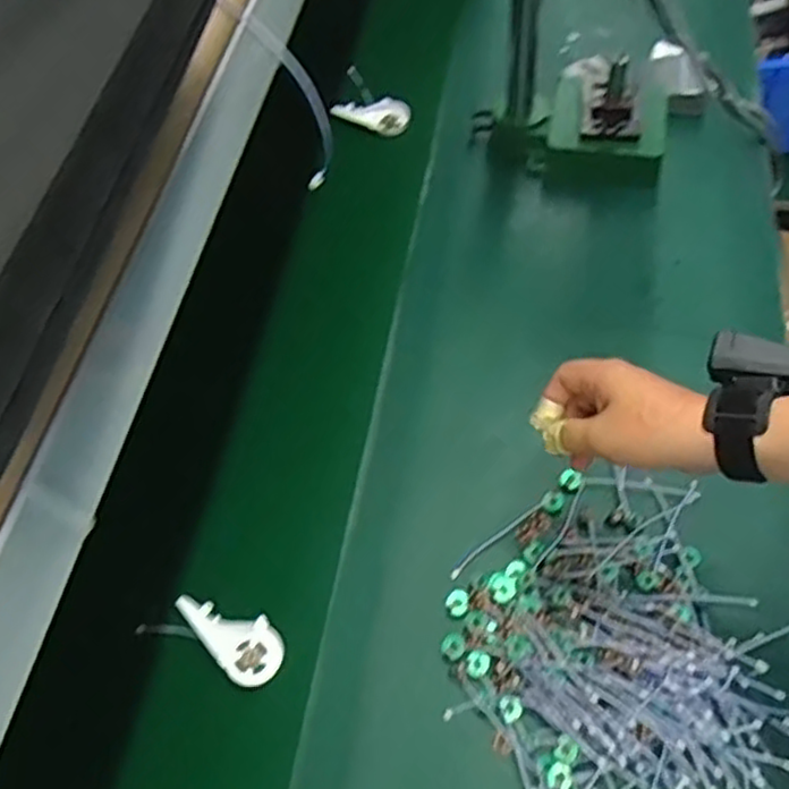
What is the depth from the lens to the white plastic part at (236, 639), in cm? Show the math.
Edge pixels: (185, 594), (258, 688)
True span across the line of sight ≈ 9.6 cm
Span in the image = sqrt((258 - 185)^2 + (688 - 594)^2) = 119 px
Focal length ≈ 770 px
Distance = focal length * true span / span in the image = 770 * 9.6 / 119 = 62.1 cm
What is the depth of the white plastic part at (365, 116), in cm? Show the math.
Edge pixels: (334, 105), (404, 132)
True span across the line of sight ≈ 9.5 cm
Span in the image = sqrt((404 - 334)^2 + (132 - 105)^2) = 75 px
Distance = focal length * true span / span in the image = 770 * 9.5 / 75 = 97.5 cm
